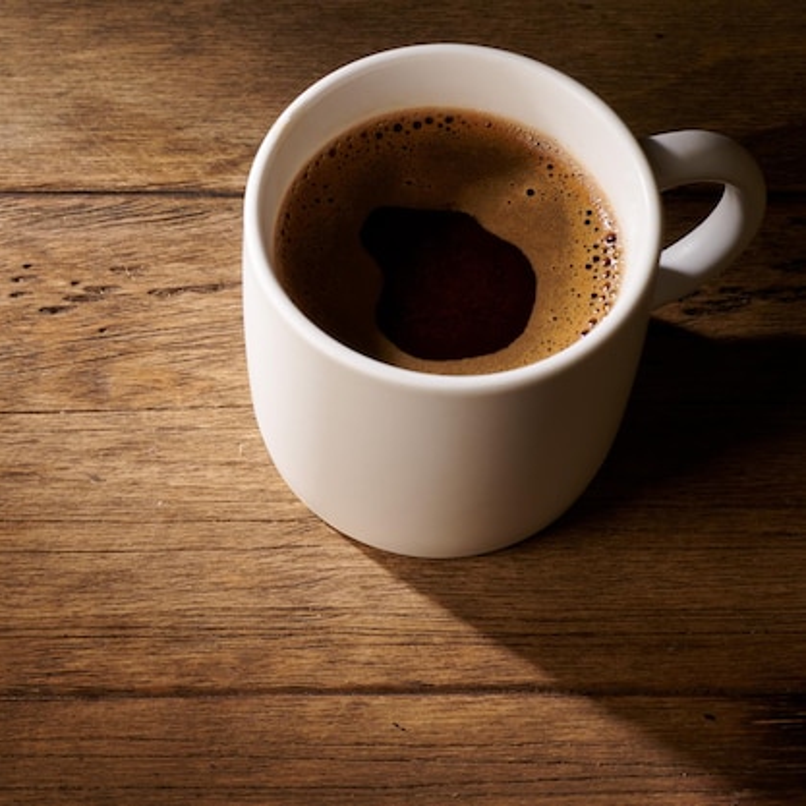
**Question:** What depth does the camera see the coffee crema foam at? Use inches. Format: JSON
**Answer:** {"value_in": 24.0}

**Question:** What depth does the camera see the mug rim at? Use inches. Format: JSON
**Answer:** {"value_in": 21.5}

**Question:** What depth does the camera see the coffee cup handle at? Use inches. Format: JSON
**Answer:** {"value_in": 23.6}

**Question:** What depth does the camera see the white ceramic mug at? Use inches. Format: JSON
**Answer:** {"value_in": 21.8}

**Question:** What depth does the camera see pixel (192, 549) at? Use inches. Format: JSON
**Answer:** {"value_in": 24.6}

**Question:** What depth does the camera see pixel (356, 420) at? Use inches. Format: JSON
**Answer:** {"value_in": 22.2}

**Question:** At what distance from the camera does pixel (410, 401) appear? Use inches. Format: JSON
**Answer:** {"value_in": 21.6}

